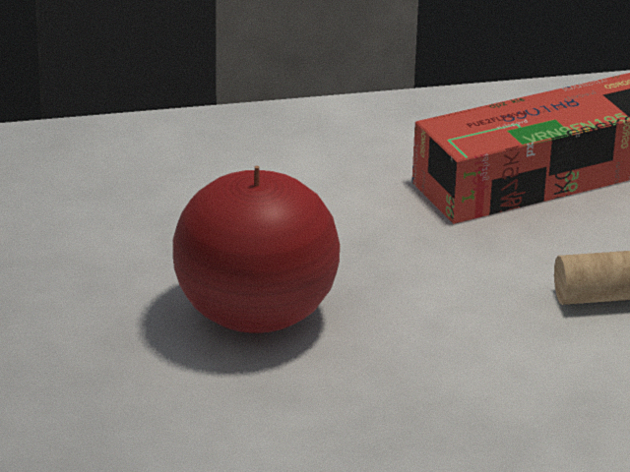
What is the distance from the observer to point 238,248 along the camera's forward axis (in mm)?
1056

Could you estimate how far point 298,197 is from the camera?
42.33 inches

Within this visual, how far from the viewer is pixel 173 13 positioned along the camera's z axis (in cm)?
242.9

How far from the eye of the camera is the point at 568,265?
1.115m

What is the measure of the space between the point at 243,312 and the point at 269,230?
4.2 cm

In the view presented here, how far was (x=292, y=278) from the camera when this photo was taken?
106.2 centimetres

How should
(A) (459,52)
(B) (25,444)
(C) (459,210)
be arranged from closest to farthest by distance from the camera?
1. (B) (25,444)
2. (C) (459,210)
3. (A) (459,52)

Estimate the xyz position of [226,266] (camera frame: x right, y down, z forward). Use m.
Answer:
(-0.042, 0.015, 1.058)

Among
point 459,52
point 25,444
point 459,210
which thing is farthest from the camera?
point 459,52

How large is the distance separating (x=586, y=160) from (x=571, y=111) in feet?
0.094

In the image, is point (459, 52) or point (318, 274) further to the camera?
point (459, 52)

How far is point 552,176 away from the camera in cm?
120.6

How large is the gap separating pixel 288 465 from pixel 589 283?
0.197 m

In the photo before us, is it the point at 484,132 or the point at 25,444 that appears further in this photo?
the point at 484,132

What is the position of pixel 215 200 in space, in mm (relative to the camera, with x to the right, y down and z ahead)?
(-48, -17, 1072)

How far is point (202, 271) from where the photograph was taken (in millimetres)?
1065

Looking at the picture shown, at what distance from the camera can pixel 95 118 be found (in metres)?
1.280

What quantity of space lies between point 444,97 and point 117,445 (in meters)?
0.375

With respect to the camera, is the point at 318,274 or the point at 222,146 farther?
the point at 222,146

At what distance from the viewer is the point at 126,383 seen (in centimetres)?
106.5

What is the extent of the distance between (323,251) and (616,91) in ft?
0.815

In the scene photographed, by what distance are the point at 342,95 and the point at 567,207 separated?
6.74 inches

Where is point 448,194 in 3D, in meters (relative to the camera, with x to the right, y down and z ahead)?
(0.071, -0.022, 1.188)
